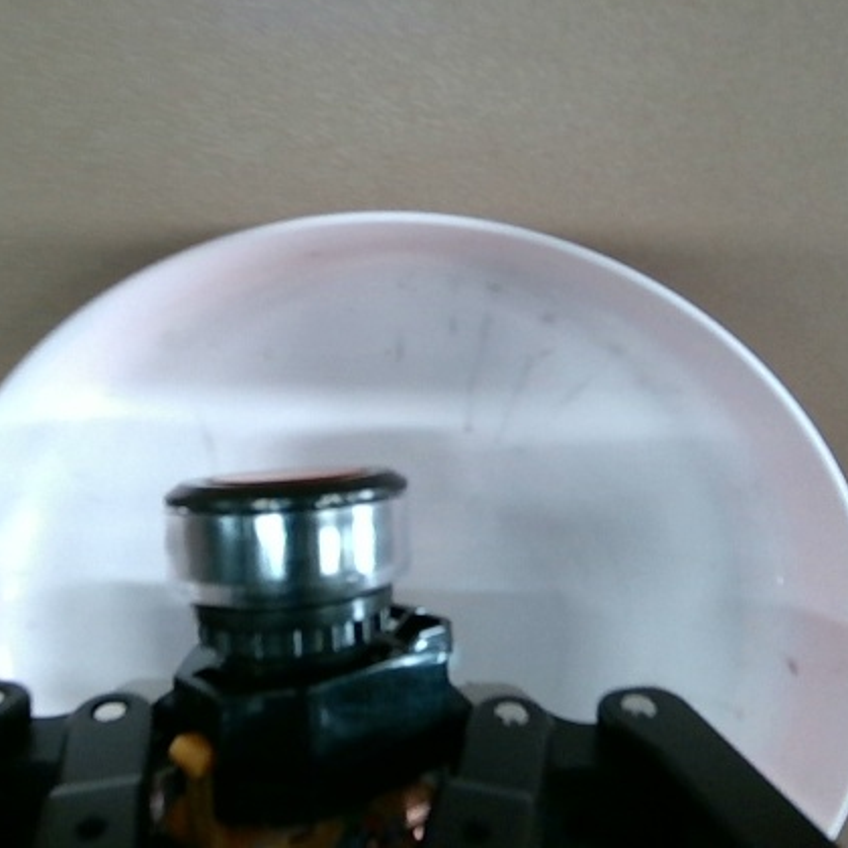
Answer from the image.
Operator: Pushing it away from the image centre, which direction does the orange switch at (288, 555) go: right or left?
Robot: left
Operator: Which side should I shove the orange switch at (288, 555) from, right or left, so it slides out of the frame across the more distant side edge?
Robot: left
